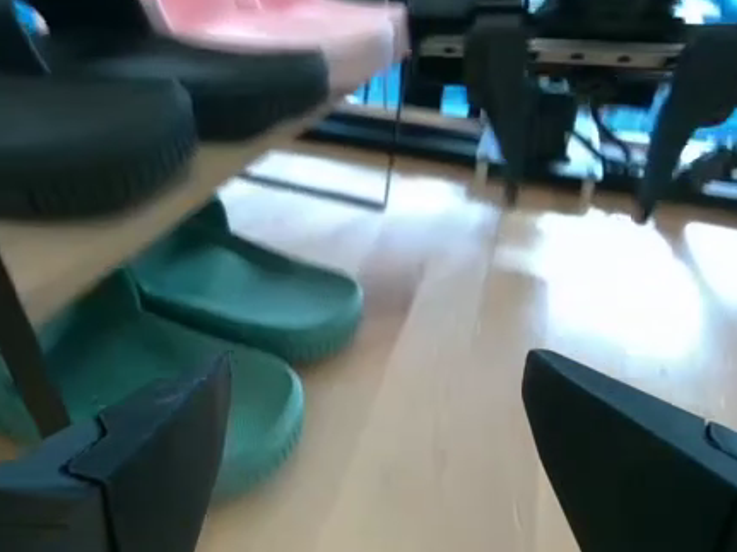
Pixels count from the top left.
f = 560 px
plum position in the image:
no plum in view
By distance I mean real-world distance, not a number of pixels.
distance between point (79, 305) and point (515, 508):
267 mm
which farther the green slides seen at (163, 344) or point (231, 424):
the green slides seen at (163, 344)
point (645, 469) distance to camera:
73 mm
